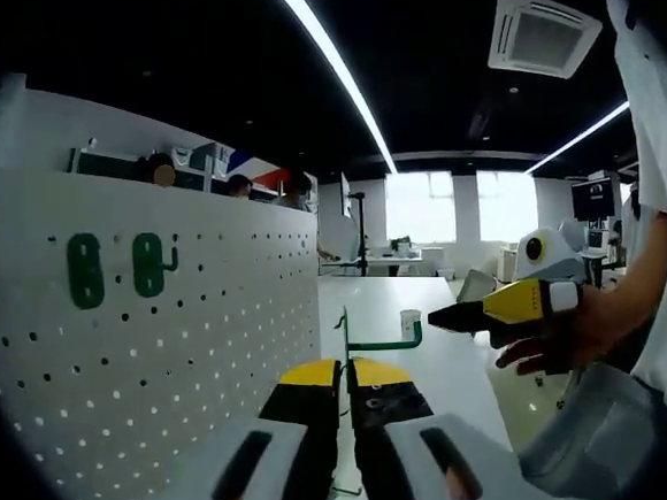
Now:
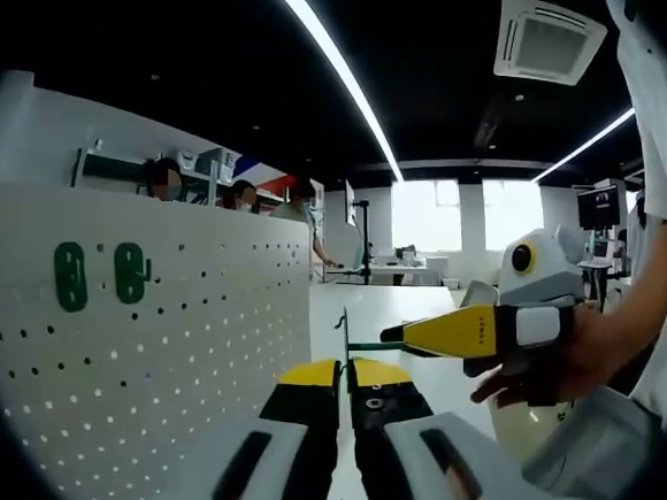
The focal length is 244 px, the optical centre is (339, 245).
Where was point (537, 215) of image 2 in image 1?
[531, 206]
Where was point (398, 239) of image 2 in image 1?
[392, 231]
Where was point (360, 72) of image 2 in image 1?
[354, 65]
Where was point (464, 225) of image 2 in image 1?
[458, 216]
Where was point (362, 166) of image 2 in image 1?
[356, 158]
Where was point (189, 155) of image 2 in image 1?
[183, 151]
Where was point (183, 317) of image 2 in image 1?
[202, 310]
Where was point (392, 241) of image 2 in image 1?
[387, 233]
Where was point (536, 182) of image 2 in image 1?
[529, 173]
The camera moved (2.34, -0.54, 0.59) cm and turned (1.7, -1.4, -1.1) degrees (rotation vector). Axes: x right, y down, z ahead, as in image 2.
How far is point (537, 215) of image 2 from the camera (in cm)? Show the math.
Match in image 1: (531, 206)
Lens distortion: too large to triangulate
Depth: about 450.0 cm
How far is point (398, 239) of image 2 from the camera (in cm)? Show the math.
Match in image 1: (392, 231)
Lens distortion: small
Without the rotation = (392, 231) rotated by (-1.7, 1.4, 1.1) degrees = (398, 239)
Shift in x = 398 - 398 = 0 px, too small to triangulate
Depth: about 550.6 cm
